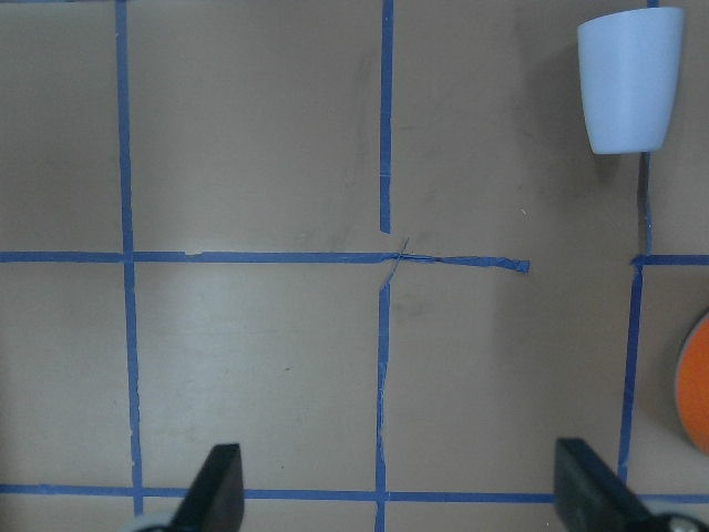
what is distance of the surface at column 352, row 145 to the camera
Give it in mm. Roughly is fine. Answer in a sentence. The surface at column 352, row 145 has a depth from the camera of 476 millimeters.
If I drew a straight line from the surface at column 52, row 306 to the surface at column 417, row 218, how long would it be, in mm? Roughly is fine. Answer in a sentence. The distance separating the surface at column 52, row 306 and the surface at column 417, row 218 is roughly 361 millimeters.
I'd like the distance from the camera to the surface at column 417, row 218. Give it in mm. Roughly is fine. Answer in a sentence. The depth of the surface at column 417, row 218 is 483 millimeters.
i need the depth for the surface at column 533, row 333
Give it in mm. Roughly is fine. Answer in a sentence. By my estimate, the surface at column 533, row 333 is 494 millimeters from the camera.
Please tell me the depth of the surface at column 399, row 323 as seen from the camera. Give it in mm. Roughly is fine. Answer in a sentence. The surface at column 399, row 323 has a depth from the camera of 495 millimeters.
